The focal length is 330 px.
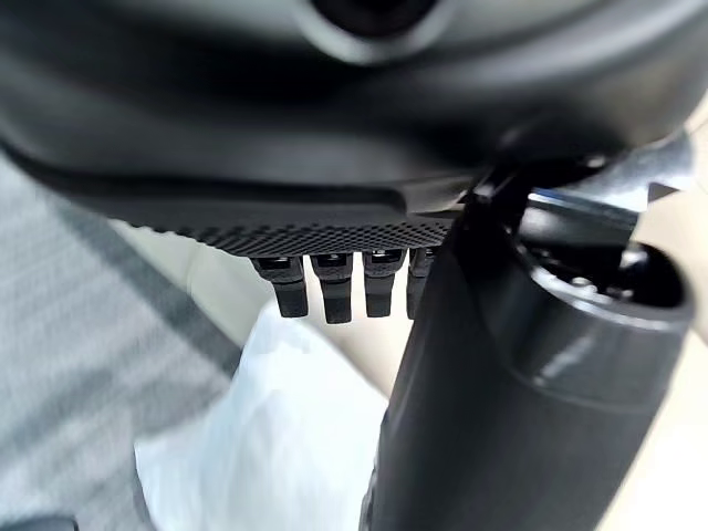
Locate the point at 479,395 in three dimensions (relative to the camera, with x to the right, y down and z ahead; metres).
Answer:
(0.020, 0.021, 0.061)

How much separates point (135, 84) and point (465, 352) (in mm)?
65

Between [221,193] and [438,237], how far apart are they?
57 mm

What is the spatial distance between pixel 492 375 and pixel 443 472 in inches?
1.01

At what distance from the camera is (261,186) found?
6.1cm

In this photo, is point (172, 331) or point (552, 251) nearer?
point (552, 251)

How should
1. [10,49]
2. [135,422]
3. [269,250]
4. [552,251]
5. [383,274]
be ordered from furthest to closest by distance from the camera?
1. [135,422]
2. [383,274]
3. [269,250]
4. [552,251]
5. [10,49]

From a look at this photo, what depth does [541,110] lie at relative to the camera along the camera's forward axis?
0.050 meters

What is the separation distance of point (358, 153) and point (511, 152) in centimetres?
2.5

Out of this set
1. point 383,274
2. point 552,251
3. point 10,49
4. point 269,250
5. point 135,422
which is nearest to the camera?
point 10,49

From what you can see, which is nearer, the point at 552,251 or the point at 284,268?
the point at 552,251

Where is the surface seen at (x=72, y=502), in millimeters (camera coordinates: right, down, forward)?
(-426, 321, 472)

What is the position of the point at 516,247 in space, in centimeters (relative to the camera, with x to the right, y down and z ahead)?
(2.4, -0.5, 5.6)

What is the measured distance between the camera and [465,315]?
0.199 feet

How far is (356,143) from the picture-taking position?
0.054m

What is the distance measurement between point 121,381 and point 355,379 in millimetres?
454

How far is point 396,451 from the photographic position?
8.1 cm

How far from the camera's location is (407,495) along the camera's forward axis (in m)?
0.076

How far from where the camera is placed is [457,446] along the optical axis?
0.215 ft

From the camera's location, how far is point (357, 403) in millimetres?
354

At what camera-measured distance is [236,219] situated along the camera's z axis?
73mm

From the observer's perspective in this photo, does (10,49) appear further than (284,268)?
No

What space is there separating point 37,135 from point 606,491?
11.5cm
